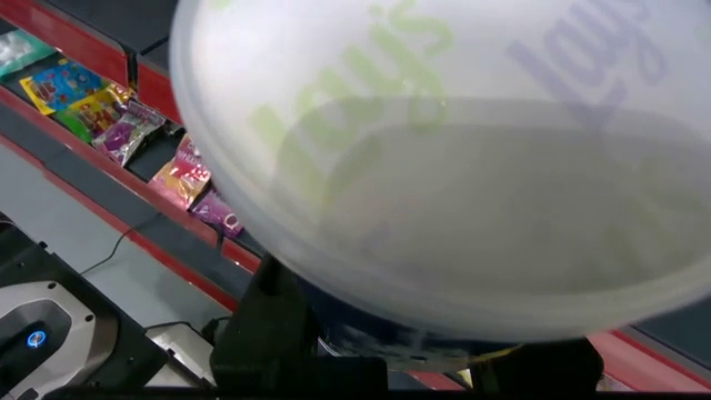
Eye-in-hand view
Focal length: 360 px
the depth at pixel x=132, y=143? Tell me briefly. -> 30.8 in.
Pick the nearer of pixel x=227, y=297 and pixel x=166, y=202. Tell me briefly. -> pixel x=166, y=202
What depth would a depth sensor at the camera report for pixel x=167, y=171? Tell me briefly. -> Approximately 30.2 in.
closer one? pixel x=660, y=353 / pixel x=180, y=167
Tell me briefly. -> I'd say pixel x=660, y=353.
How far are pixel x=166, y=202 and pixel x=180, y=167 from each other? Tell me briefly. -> About 3.1 in apart.
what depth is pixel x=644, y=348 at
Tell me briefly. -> The camera is 10.6 in from pixel x=644, y=348.
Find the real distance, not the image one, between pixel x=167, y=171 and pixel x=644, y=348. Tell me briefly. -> Somewhere around 31.6 in.
